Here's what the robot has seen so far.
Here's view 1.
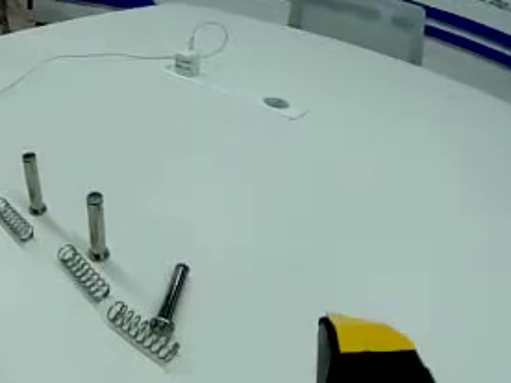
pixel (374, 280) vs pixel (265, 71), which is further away Pixel (265, 71)
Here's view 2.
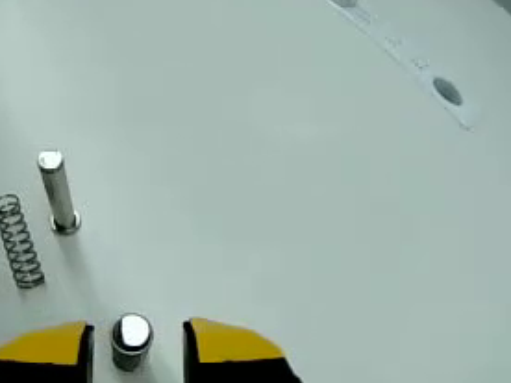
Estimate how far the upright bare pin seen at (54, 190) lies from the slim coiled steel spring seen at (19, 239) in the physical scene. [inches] 1.7 inches
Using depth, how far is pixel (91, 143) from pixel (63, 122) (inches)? 1.1 inches
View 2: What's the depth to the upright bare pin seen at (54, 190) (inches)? 6.3 inches
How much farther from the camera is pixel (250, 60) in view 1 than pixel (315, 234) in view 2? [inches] 20.6 inches
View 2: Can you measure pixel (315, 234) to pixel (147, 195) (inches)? 4.1 inches
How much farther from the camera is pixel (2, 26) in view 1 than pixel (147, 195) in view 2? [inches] 75.1 inches
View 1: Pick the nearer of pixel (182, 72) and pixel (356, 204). Pixel (356, 204)
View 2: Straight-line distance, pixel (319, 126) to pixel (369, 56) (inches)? 5.5 inches
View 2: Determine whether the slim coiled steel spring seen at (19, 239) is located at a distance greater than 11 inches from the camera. No
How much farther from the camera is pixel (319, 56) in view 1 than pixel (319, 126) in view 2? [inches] 22.8 inches
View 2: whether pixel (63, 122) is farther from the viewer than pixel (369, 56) No
